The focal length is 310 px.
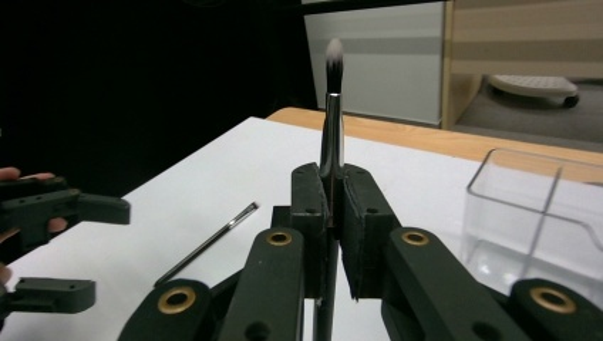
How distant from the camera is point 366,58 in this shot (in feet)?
5.051

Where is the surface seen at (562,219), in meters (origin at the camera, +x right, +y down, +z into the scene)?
(0.149, 0.027, 0.174)

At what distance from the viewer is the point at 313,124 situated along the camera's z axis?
1.979ft

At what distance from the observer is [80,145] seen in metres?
1.098

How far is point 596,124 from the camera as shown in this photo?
1.325m

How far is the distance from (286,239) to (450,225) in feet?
0.944

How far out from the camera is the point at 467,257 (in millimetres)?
240

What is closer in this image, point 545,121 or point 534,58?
point 534,58

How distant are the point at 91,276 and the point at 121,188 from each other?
1.006 meters

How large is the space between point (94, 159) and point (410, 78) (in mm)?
1384

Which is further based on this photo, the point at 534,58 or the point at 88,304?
the point at 534,58

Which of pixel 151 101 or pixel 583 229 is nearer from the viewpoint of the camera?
pixel 583 229

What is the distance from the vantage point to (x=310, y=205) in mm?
83

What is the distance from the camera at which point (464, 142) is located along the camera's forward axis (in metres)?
0.449

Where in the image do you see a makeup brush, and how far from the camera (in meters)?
(334, 120), 0.095 meters

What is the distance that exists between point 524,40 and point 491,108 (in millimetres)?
549

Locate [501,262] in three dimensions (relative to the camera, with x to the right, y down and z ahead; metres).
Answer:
(0.144, 0.065, 0.220)

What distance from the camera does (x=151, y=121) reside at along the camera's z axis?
1.282 m
